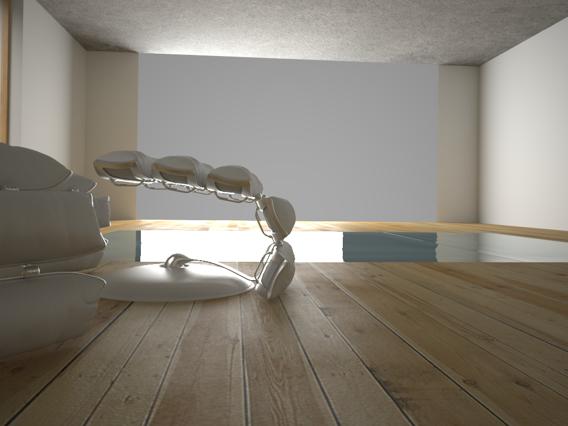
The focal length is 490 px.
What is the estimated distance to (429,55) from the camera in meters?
7.15

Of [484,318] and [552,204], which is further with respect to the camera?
[552,204]

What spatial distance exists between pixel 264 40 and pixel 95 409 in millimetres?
6383

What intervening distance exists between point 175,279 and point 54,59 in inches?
213

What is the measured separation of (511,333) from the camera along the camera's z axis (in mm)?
1095

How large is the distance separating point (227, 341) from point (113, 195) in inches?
261

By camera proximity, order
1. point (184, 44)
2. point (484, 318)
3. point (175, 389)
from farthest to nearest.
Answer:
point (184, 44) > point (484, 318) > point (175, 389)

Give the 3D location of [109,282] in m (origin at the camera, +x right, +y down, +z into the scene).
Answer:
(-0.53, 0.26, 1.50)

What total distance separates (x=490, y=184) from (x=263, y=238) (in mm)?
4763

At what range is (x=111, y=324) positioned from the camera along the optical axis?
1.12 metres

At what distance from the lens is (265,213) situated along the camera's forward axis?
1.42 m

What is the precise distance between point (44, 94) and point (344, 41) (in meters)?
3.79

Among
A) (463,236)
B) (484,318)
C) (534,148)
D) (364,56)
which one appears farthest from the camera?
(364,56)

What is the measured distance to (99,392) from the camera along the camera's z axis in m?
0.73

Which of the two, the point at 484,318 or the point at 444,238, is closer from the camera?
the point at 484,318

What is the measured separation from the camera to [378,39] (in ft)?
21.3

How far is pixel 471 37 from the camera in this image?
6.39 meters

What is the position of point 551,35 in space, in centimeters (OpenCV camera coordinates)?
(322, -196, 592)

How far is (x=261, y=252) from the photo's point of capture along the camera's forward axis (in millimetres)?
2785

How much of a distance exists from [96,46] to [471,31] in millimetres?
5044

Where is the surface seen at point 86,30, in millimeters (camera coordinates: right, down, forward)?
(-2529, -2148, 6305)

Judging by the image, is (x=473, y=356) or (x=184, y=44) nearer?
(x=473, y=356)

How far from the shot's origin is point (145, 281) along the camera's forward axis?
1462 mm
